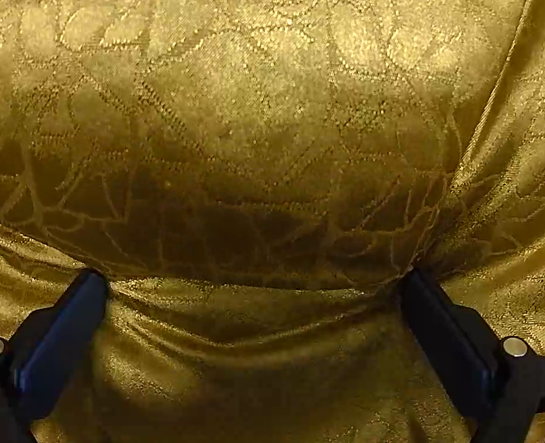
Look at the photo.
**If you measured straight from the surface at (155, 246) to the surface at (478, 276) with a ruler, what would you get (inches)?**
4.0 inches

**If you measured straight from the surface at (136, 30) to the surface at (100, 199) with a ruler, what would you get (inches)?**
1.8 inches

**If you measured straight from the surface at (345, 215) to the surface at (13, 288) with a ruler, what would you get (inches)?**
4.5 inches

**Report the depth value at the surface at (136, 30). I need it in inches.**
2.9 inches

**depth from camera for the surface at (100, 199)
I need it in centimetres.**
9.2 centimetres

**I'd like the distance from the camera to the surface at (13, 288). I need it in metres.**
0.105 metres

